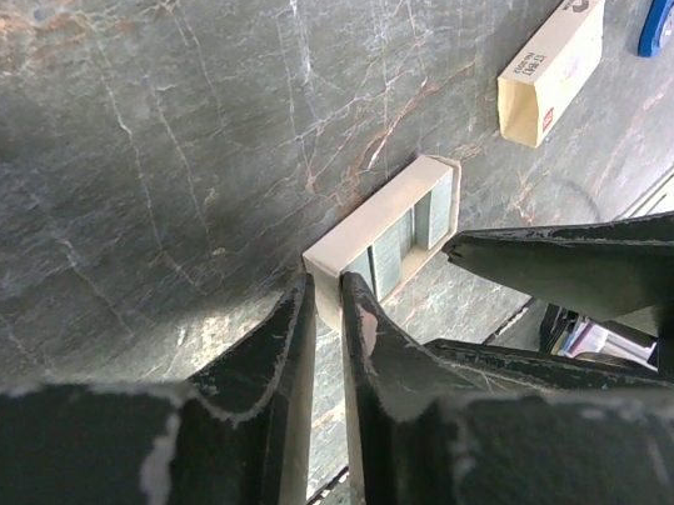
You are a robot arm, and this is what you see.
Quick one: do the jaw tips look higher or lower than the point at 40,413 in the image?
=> Higher
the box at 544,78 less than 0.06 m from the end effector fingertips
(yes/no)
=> No
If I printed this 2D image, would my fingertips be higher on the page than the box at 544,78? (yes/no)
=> No
